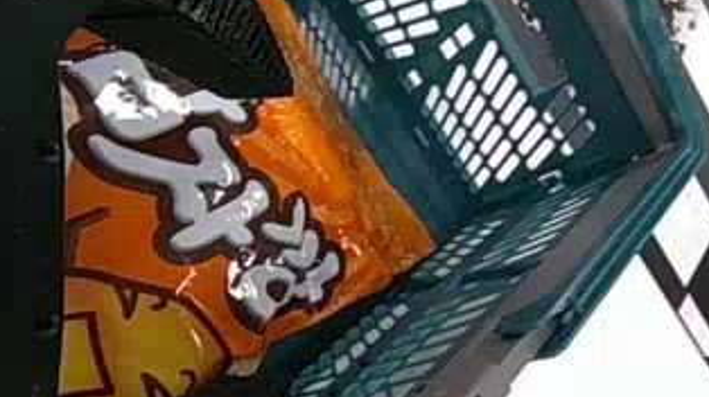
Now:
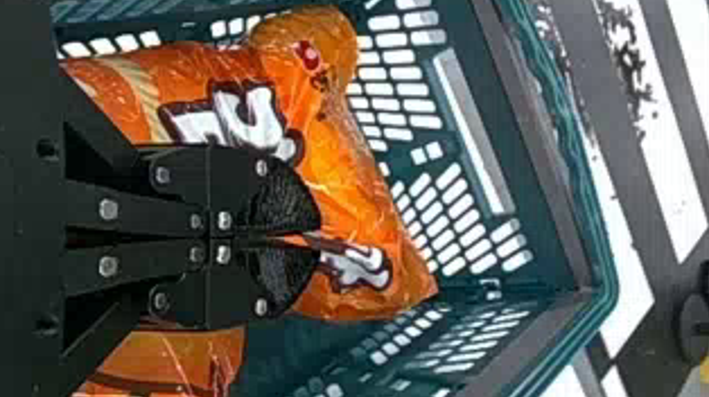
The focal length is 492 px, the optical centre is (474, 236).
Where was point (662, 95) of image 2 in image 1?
[696, 1]
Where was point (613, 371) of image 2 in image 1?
[688, 299]
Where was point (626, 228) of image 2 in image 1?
hidden
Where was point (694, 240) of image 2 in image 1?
out of view
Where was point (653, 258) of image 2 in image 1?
out of view
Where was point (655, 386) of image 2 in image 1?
out of view
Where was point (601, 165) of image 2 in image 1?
hidden
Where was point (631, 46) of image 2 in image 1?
out of view
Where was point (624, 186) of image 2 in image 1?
hidden
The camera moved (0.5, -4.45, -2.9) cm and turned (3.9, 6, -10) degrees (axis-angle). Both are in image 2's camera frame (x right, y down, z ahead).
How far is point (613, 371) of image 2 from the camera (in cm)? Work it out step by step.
Match in image 1: (688, 299)
Lens distortion: small
Without the rotation = (688, 299) rotated by (-3.9, -6, 10) degrees = (615, 361)
Shift in y = 361 − 371 = -10 px
Pixels from centre = 361 − 236 = 125 px
Depth = (focal length × move down − pixels from centre × move ahead) ÷ shift = (492 × (-4.45) − 125 × (-2.9)) ÷ (-10) = (-2189.4 − (-362.5)) ÷ (-10) = -1826.9 ÷ (-10) = 182.7 cm
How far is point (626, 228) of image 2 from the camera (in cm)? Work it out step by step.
Match in image 1: hidden, so can't triangulate
Depth ≈ 200.5 cm
